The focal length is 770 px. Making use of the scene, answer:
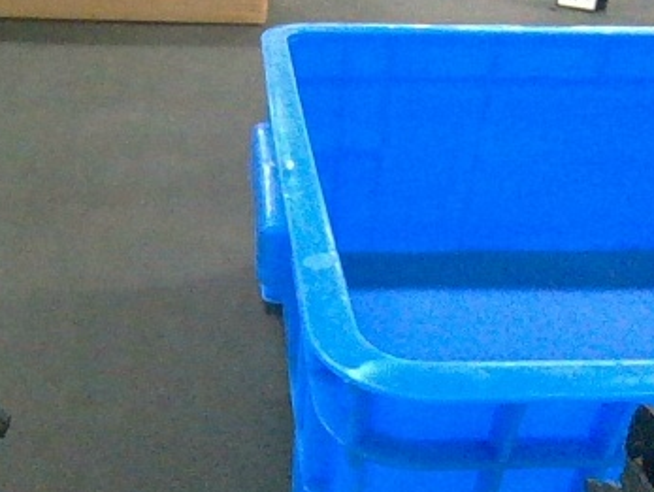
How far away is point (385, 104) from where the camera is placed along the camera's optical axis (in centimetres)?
49.0

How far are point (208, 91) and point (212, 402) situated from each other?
1.806ft

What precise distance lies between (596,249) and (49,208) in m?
0.419

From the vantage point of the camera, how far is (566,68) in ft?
1.625

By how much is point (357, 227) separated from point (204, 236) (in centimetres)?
12.2

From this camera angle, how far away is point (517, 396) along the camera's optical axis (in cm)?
19.3

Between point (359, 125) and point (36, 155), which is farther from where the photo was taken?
point (36, 155)

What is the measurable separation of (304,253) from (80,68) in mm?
790

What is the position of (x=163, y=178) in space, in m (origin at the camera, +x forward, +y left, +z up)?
(0.673, 0.146, 0.060)

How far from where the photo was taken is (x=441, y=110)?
498 millimetres

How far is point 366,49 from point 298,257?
0.262 meters

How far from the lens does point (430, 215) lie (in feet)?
1.762

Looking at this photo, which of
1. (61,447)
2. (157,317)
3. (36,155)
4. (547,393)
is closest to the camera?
(547,393)

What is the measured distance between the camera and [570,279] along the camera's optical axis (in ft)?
1.764

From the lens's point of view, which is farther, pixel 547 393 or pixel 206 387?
pixel 206 387

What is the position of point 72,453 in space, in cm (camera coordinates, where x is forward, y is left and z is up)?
(37.2, 12.7, -10.4)

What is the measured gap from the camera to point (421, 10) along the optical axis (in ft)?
4.333

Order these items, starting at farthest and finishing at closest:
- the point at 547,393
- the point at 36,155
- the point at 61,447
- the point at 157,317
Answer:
the point at 36,155 → the point at 157,317 → the point at 61,447 → the point at 547,393

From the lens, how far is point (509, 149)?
1.702ft

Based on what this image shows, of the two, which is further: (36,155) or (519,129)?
(36,155)

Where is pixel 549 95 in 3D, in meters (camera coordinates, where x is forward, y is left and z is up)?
(0.503, -0.138, 0.095)

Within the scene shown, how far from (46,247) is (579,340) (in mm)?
371

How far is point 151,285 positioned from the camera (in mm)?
514
